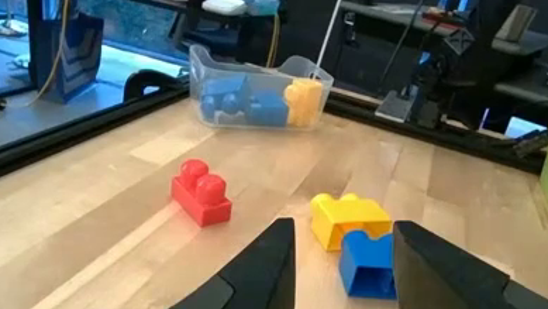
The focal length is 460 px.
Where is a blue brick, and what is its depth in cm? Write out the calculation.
Position in the image: (366, 256)
Edges: (368, 236), (368, 297)
Span in the image = 297 - 236 = 61 px
True span ≈ 4.9 cm
Distance from the camera = focal length * true span / span in the image = 460 * 4.9 / 61 = 37.0 cm
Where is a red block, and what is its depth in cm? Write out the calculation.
Position in the image: (197, 186)
Edges: (180, 171), (228, 219)
Span in the image = sqrt((228 - 180)^2 + (219 - 171)^2) = 68 px
True span ≈ 6.5 cm
Distance from the camera = focal length * true span / span in the image = 460 * 6.5 / 68 = 44.0 cm
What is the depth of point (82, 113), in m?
2.66
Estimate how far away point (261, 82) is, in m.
0.63
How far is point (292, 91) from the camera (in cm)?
65.2
